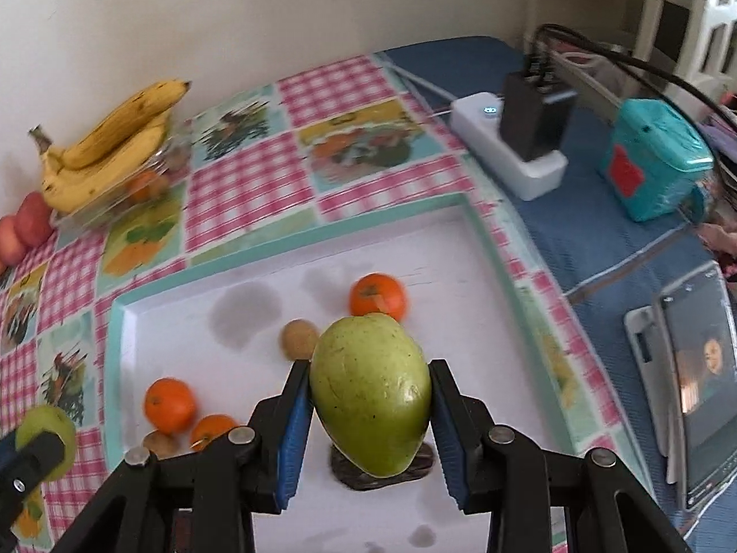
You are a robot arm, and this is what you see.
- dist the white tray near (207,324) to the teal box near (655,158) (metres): 0.37
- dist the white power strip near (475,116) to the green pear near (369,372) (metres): 0.27
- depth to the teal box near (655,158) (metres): 0.19
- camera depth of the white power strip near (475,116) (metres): 0.28
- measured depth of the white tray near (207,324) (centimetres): 25
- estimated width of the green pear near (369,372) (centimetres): 4
